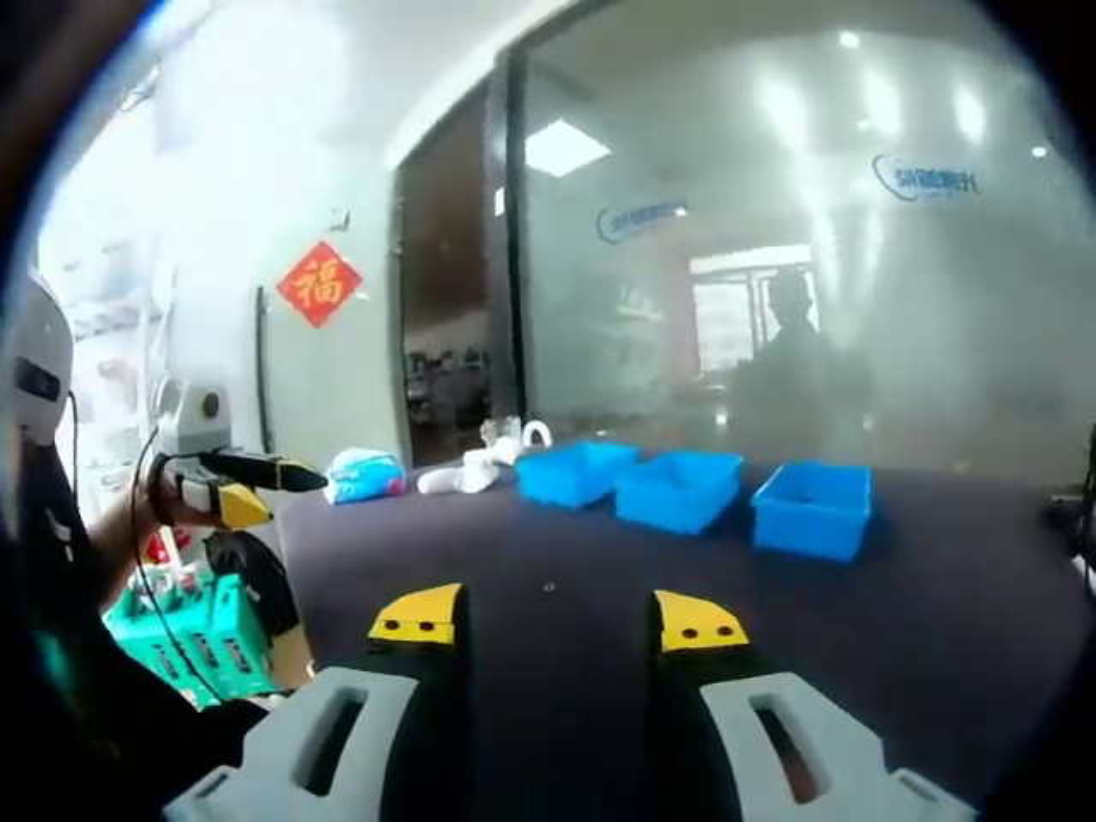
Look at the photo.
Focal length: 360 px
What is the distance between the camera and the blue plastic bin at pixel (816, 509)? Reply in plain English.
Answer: 25.9 centimeters from the camera.
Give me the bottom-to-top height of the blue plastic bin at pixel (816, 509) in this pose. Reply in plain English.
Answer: I'd say 5.0 centimeters.
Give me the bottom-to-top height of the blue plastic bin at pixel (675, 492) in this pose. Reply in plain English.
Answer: It stands 5.2 centimeters high.
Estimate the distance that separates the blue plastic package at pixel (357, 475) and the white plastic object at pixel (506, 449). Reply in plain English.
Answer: Approximately 29.7 centimeters.
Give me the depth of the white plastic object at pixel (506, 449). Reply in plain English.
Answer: It's roughly 71.4 centimeters from the lens.
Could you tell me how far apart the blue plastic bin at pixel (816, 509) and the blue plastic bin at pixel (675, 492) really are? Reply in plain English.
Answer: My estimate is 14.8 centimeters.
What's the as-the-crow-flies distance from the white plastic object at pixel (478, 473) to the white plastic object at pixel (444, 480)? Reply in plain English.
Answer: Approximately 5.7 centimeters.
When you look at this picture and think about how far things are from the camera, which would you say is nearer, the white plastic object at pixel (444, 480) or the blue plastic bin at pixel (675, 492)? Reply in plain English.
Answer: Pretty sure it's the blue plastic bin.
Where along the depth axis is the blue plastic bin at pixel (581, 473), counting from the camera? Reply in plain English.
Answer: Its depth is about 46.5 centimeters.
